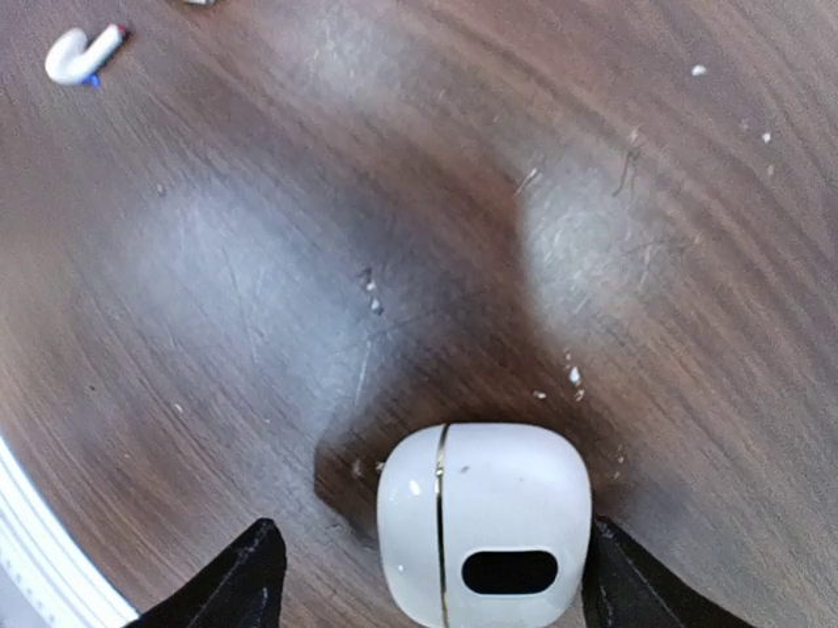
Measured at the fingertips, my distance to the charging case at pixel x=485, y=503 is 3 centimetres.
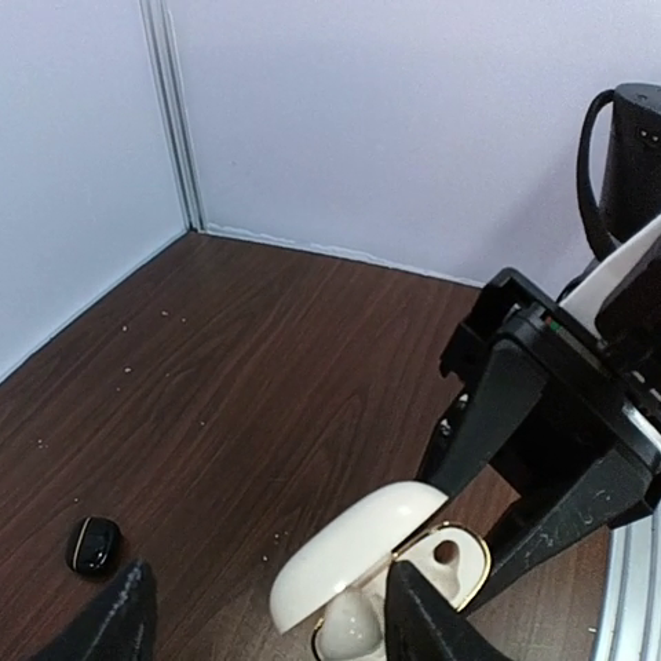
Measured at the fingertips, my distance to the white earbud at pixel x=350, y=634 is 3 centimetres.
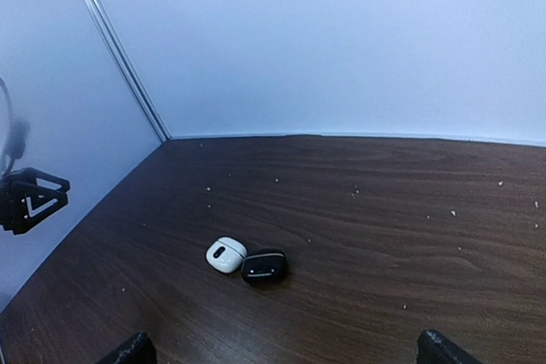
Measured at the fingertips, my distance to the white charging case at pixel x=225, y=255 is 29 centimetres.
